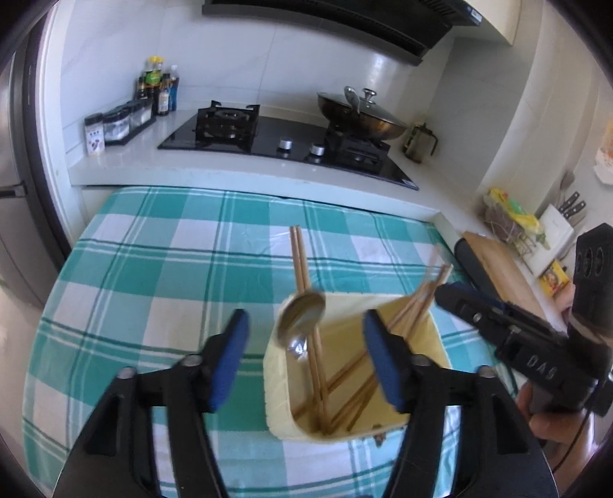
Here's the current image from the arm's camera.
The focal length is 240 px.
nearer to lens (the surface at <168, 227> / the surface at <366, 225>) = the surface at <168, 227>
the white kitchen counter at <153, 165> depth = 41.7 centimeters
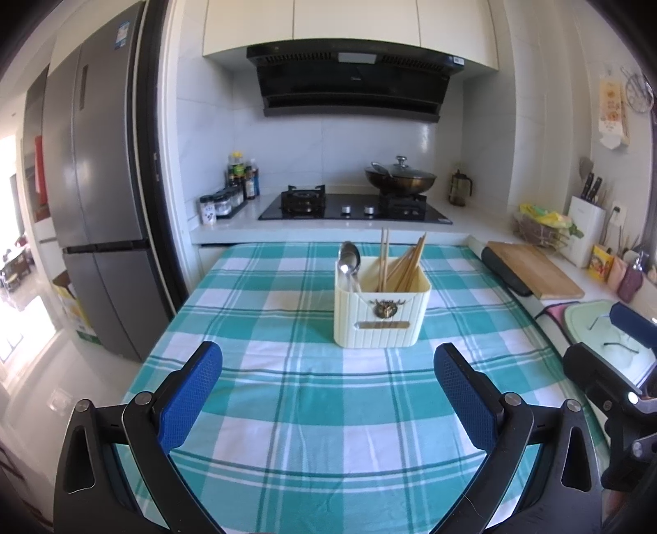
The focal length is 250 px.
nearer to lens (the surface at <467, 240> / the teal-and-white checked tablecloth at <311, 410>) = the teal-and-white checked tablecloth at <311, 410>
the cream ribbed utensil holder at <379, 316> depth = 40.8 centimeters
